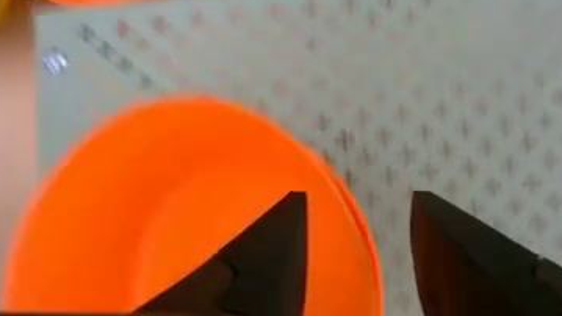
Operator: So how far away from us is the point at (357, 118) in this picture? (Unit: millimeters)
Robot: 213 mm
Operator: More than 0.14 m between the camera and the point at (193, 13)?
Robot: yes
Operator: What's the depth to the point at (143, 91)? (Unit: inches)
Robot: 8.6 in
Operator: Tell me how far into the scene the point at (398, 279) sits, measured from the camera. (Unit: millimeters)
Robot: 208 mm
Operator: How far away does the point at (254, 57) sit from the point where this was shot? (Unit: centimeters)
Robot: 21.5 cm
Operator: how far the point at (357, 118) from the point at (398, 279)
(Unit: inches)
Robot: 2.7 in
